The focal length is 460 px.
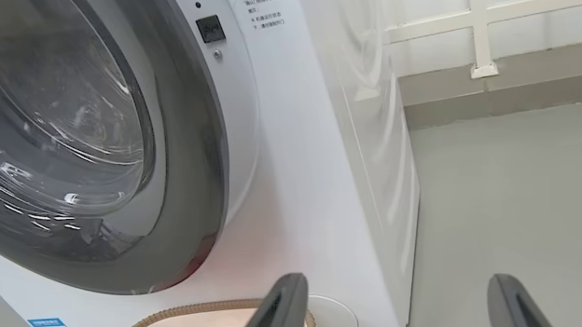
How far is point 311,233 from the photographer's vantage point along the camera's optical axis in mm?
534

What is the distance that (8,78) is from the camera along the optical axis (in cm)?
62.4

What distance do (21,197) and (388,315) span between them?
468mm

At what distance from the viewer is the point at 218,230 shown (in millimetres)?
514

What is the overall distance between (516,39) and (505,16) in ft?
0.486

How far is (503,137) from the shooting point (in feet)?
3.335

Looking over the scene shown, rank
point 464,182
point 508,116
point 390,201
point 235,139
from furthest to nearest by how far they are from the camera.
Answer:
point 508,116, point 464,182, point 390,201, point 235,139

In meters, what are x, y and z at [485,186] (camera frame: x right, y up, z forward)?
(0.391, -0.044, 0.878)

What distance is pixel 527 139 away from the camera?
0.974 meters

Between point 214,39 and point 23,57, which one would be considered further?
point 23,57

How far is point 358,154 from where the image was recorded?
1.677 feet

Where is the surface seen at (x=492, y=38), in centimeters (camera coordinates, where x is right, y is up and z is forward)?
(56.9, 35.9, 125.9)

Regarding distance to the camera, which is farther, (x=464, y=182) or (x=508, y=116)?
(x=508, y=116)

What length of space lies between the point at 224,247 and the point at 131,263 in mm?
106

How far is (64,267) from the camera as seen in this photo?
0.618m

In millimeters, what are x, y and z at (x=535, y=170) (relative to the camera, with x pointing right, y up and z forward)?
(493, -9, 862)

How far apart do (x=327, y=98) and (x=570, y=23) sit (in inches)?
42.52

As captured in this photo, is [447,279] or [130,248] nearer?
[130,248]

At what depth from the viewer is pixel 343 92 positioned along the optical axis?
496mm

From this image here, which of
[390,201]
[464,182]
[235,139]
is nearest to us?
[235,139]

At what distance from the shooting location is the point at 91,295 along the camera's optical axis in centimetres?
70.1

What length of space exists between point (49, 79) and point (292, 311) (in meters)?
0.588

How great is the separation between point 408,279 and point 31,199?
1.664 ft
